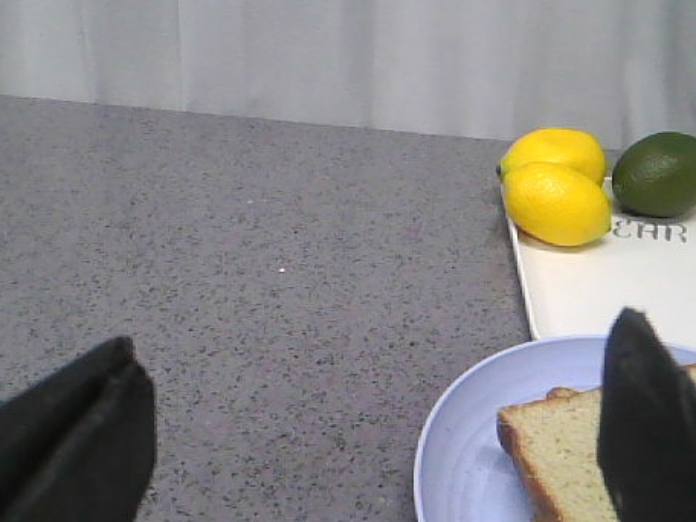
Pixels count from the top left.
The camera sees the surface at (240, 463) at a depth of 0.355m.
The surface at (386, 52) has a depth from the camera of 0.698m.
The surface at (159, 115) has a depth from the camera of 0.739m.
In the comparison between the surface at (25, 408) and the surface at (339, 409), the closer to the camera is the surface at (25, 408).
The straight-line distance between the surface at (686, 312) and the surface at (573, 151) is 0.149m.
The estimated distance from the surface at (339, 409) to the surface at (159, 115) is 0.450m.
